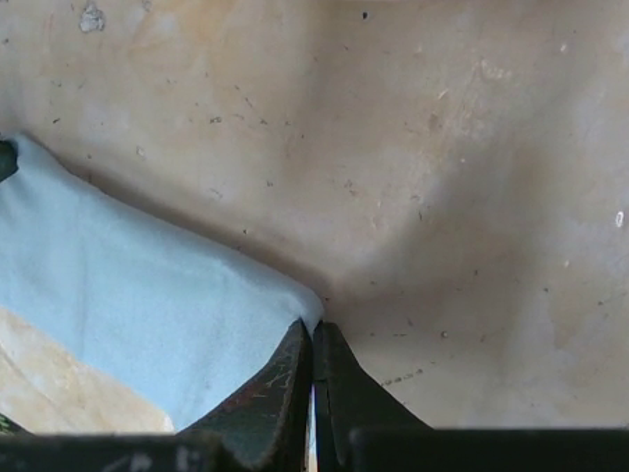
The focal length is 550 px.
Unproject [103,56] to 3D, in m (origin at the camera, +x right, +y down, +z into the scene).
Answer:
(-0.060, -0.051, 0.159)

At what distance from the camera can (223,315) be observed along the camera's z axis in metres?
0.160

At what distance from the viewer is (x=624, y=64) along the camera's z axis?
0.351 feet

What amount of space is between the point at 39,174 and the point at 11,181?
1.5 cm

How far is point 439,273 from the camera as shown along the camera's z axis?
134mm

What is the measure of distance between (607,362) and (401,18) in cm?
9.1

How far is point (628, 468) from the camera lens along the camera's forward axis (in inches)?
1.25

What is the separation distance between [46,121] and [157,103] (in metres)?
0.045

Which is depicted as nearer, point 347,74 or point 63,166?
point 347,74

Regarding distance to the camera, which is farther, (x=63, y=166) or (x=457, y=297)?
(x=63, y=166)

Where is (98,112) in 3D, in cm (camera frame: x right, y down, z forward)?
(-6.4, -3.7, 16.5)

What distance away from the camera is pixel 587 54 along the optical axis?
10.9cm

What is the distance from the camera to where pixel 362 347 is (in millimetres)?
148

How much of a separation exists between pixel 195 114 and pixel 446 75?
0.068 metres

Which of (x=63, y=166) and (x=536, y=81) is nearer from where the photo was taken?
(x=536, y=81)

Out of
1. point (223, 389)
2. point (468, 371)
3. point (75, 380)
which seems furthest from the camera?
point (75, 380)

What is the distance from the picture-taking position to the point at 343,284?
0.145 meters

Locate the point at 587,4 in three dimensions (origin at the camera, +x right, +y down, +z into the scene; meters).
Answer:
(0.054, -0.046, 0.107)

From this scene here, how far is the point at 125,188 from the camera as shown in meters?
0.167

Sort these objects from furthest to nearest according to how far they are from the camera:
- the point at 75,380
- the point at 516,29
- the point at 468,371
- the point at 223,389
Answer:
the point at 75,380 > the point at 223,389 > the point at 468,371 > the point at 516,29

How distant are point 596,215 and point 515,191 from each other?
1.8 cm

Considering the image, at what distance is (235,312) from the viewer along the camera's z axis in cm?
15.7

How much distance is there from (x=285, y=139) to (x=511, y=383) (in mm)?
84
